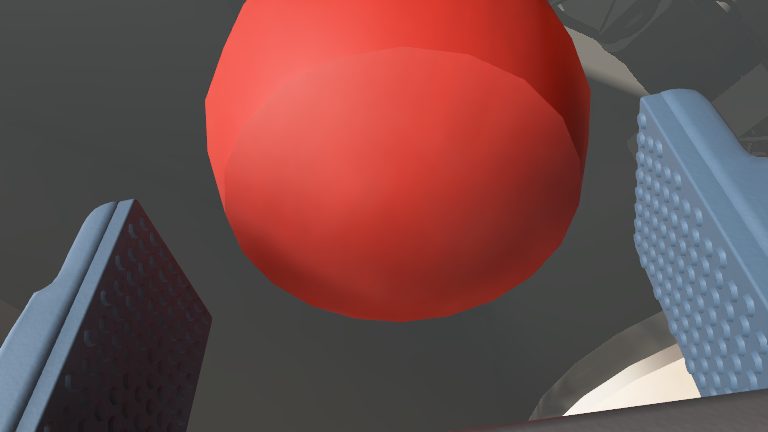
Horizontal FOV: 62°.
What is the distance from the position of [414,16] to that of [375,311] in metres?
0.07

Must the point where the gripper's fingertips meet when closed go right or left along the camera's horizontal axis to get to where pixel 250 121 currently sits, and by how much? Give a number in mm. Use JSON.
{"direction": "left", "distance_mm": 28}

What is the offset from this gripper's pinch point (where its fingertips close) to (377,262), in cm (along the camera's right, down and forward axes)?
(-0.4, 0.9, 0.4)

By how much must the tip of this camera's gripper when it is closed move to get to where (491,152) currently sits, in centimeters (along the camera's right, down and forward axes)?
(1.8, -1.3, -0.9)

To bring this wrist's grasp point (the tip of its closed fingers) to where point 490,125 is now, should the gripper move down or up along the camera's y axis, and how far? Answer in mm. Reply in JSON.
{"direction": "up", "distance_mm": 18}

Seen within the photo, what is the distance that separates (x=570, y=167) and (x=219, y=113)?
74 millimetres

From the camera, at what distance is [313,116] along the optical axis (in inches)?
4.69

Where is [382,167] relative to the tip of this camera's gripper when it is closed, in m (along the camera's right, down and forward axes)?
(-0.003, -0.010, -0.011)

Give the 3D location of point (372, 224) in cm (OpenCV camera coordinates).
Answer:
(-0.2, 0.2, 12.8)

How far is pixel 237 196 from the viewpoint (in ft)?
0.44

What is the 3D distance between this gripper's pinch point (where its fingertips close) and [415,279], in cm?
1.6

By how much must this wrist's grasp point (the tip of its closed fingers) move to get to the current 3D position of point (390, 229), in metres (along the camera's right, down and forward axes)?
(-0.001, 0.001, -0.002)

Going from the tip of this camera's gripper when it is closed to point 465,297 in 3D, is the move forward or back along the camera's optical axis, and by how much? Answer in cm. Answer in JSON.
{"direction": "forward", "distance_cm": 2.1}

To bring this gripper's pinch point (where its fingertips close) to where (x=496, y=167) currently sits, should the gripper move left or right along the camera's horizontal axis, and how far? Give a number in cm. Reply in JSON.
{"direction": "right", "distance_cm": 1.9}

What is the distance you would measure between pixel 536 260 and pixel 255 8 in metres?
0.08

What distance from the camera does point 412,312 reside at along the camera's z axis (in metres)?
0.16

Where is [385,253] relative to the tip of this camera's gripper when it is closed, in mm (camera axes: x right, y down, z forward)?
(-2, 7, 2)

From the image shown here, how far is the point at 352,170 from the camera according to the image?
0.12m

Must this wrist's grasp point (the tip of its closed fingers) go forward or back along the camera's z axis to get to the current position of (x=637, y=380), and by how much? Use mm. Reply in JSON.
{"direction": "forward", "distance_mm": 133}

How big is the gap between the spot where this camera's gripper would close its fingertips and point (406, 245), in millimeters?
5
